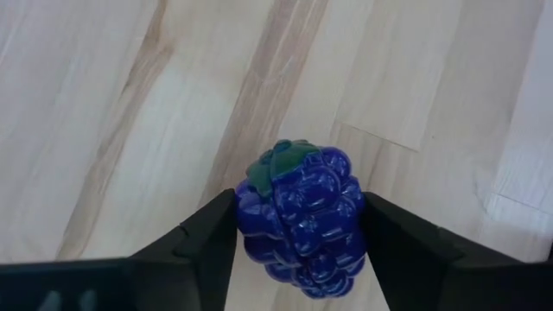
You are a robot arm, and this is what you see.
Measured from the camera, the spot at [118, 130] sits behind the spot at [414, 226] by 4.6 cm.
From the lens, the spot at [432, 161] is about 14.1 cm away.
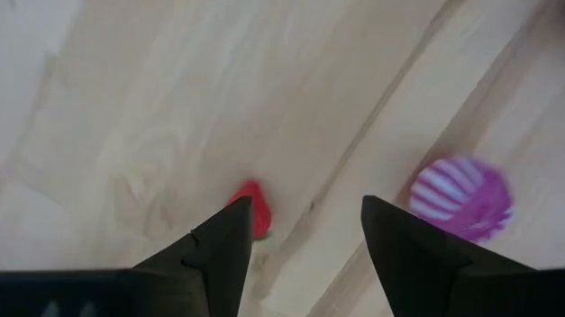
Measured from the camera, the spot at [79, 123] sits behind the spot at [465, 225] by 3.3 cm.
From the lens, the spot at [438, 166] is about 17.1 cm away.
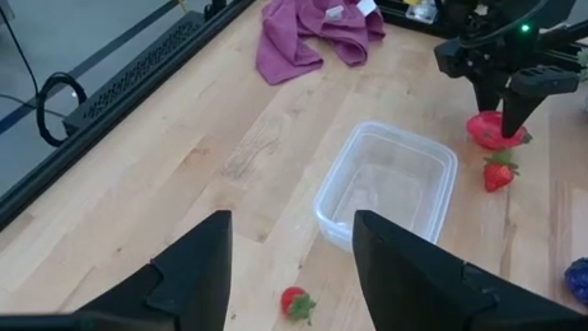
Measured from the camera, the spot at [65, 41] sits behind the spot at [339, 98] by 143.8 cm.
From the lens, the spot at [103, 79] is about 188.1 cm away.
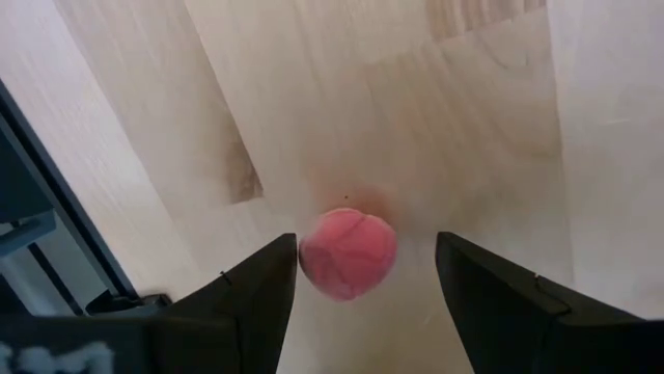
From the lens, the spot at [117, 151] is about 13.0 cm away.
